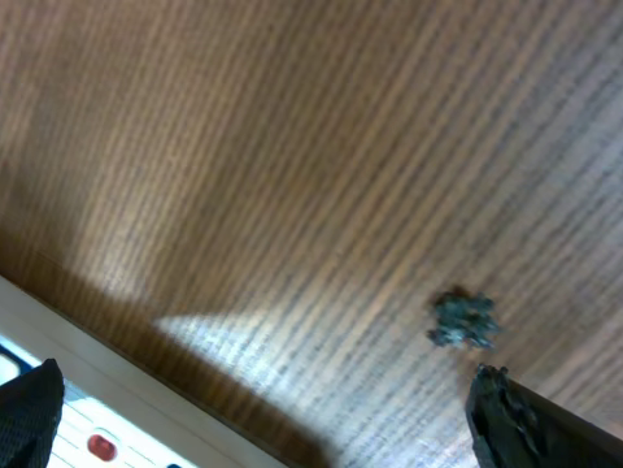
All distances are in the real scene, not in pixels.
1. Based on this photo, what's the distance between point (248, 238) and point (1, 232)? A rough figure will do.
It's about 71 mm.
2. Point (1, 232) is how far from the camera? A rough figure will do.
Looks like 108 mm.
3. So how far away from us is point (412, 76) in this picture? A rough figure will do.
89 mm, roughly.
